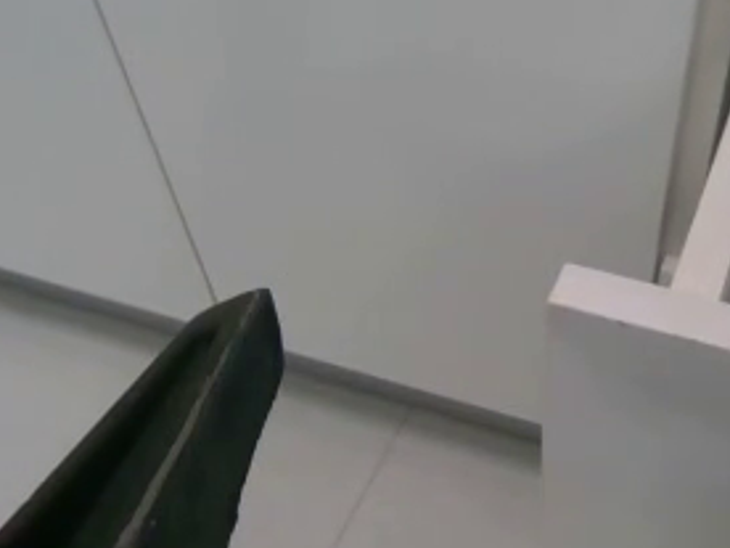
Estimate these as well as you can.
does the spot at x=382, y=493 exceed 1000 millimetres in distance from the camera no
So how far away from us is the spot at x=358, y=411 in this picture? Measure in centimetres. 82.3 centimetres
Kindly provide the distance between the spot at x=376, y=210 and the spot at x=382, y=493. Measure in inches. 11.2 inches
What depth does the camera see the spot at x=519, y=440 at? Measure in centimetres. 77.2 centimetres
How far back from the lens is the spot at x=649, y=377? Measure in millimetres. 239 millimetres
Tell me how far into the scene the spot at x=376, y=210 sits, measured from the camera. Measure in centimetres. 60.2 centimetres
